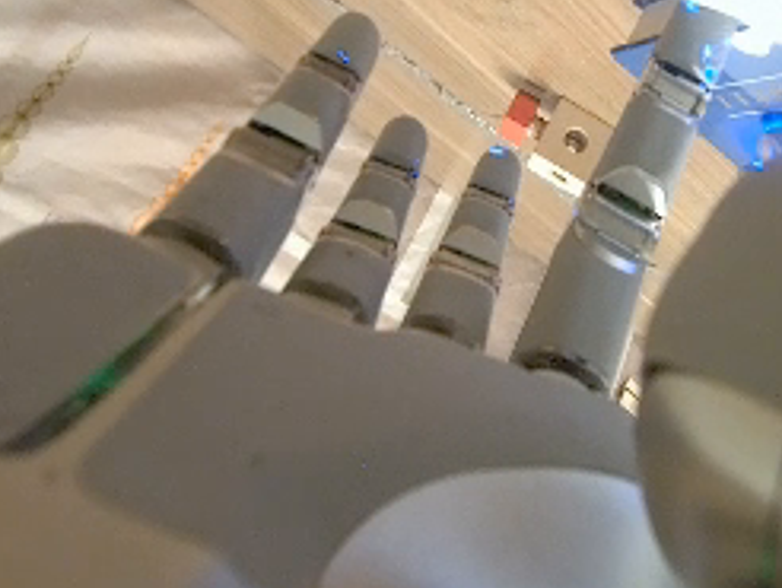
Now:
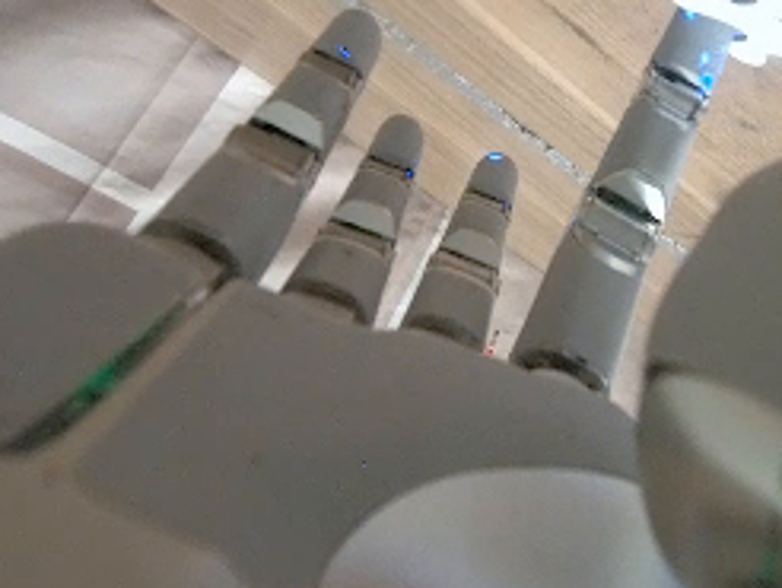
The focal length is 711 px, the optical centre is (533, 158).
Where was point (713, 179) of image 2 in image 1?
[491, 53]
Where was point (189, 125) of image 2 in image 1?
out of view
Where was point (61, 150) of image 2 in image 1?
out of view
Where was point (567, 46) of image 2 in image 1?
out of view
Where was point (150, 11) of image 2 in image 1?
out of view
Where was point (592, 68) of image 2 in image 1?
out of view
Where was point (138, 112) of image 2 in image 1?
out of view
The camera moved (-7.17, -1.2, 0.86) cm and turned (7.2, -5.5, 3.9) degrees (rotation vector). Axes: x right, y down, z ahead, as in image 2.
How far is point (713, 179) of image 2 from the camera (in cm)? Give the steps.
In image 1: (491, 53)
Lens distortion: small, but non-square pixels can throw off triangulation
Depth ≈ 32.6 cm
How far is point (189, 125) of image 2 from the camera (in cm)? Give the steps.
In image 1: out of view, so can't triangulate
Depth ≈ 54.6 cm
